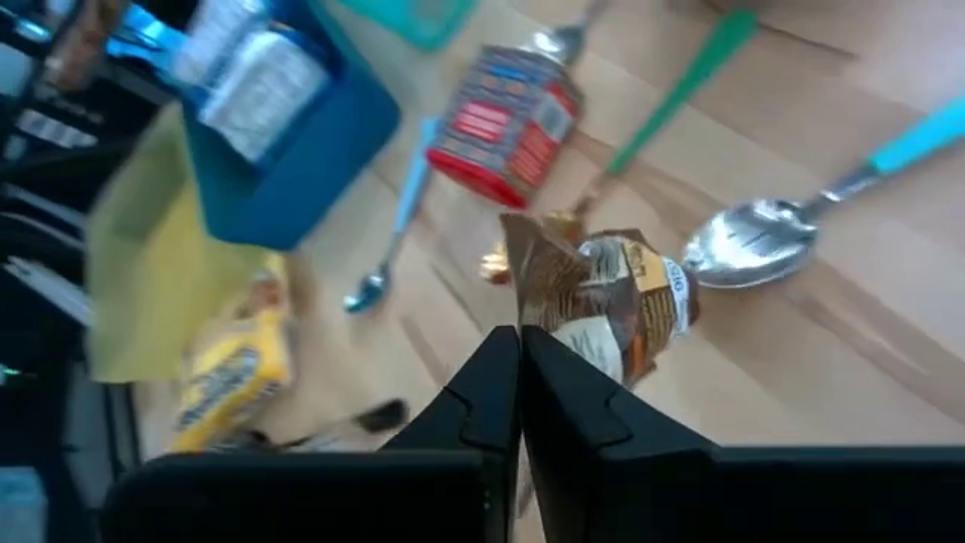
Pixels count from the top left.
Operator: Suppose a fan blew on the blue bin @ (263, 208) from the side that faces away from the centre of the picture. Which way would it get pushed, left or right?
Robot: Right.
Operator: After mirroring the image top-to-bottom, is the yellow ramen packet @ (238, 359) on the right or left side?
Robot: Left.
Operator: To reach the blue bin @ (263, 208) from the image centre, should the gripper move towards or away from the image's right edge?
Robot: Away from.
